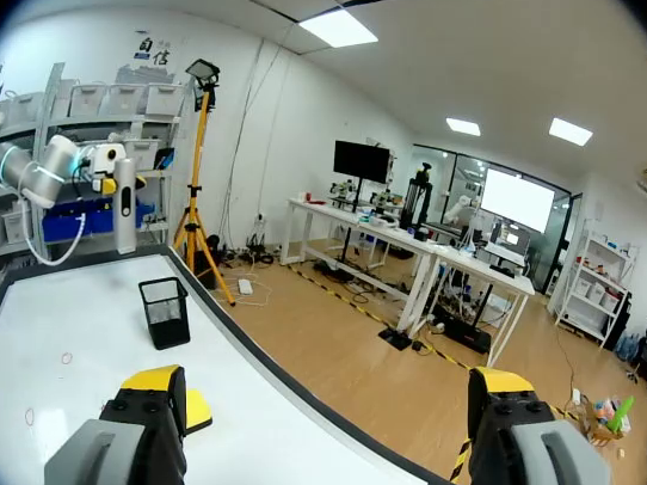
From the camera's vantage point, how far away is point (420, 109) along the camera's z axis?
3.819 m

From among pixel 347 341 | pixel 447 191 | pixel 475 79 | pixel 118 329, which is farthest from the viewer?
pixel 447 191

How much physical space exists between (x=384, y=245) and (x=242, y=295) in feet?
8.368

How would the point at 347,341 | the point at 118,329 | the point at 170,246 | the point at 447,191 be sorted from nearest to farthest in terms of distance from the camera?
the point at 118,329, the point at 170,246, the point at 347,341, the point at 447,191

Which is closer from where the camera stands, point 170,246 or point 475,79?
point 170,246

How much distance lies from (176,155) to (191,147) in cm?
18.0

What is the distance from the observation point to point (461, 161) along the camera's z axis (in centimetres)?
485.0

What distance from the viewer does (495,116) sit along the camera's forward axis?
2.813 m

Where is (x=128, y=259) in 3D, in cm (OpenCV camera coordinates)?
(-59.8, 3.9, 60.1)

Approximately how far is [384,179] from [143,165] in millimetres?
2143

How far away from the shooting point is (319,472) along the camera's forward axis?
0.665 ft

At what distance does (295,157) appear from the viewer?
3.189 m

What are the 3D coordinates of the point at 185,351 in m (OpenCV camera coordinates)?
(-0.236, 0.181, 0.352)

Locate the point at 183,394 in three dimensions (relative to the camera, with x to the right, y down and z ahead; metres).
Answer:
(-0.058, 0.060, 0.077)

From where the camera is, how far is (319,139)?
11.141ft

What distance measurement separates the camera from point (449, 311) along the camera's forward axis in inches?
90.82

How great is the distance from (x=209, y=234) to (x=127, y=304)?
2.342 metres

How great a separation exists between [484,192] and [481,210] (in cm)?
19.4

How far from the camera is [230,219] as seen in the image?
276.0 centimetres

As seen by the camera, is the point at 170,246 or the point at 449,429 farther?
the point at 449,429

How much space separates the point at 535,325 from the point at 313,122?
408.7 centimetres

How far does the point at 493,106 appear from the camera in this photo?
101.21 inches

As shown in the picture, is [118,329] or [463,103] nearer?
[118,329]
